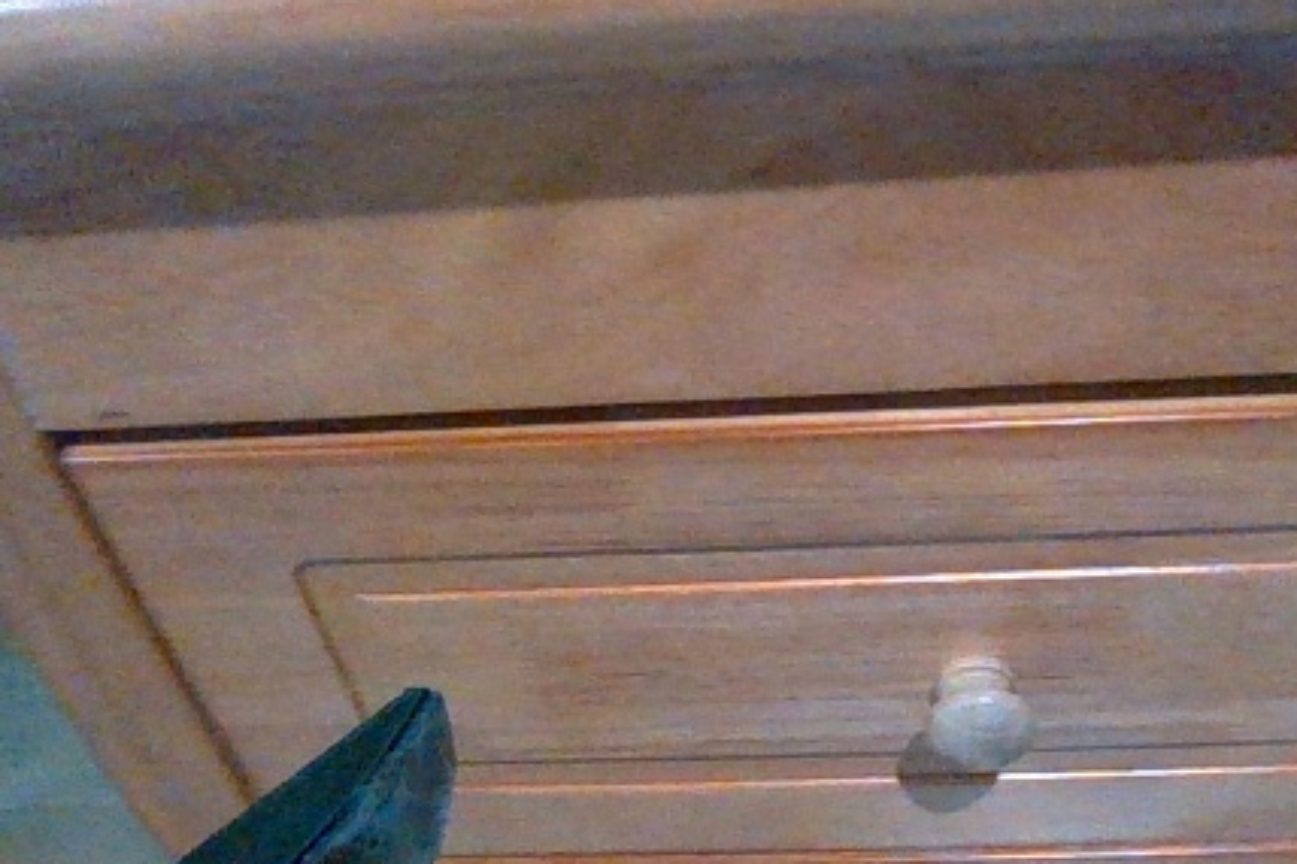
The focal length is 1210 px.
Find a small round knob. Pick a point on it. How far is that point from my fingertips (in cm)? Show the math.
Where the fingertips would meet: at (929, 742), depth ~ 10.2 cm
Small round knob: at (983, 720), depth ~ 25.3 cm
Forward = object depth - fingertip depth = 25.3 - 10.2 = 15.1 cm
Right of the fingertips ~ 2.5 cm
Down from the fingertips ~ 2.7 cm
Total distance = sqrt(forward**2 + right**2 + down**2) = sqrt(15.1**2 + 2.5**2 + 2.7**2) = 15.5 cm
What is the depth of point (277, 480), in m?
0.24
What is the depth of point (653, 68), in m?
0.17
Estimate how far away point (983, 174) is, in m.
0.19
